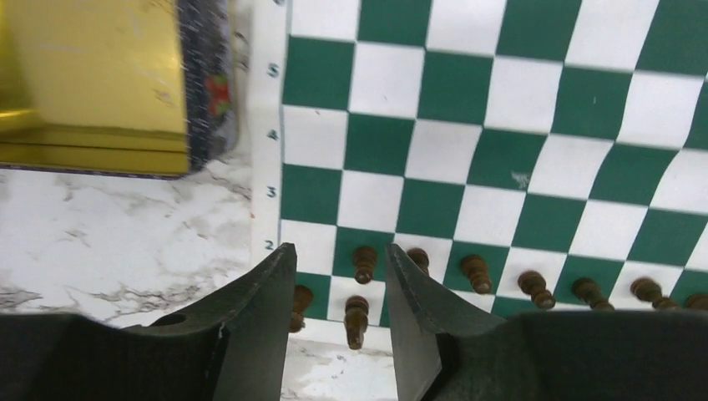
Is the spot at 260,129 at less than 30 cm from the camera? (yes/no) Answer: yes
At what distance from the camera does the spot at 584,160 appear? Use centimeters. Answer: 20.7 cm
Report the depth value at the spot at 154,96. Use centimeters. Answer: 20.8 cm
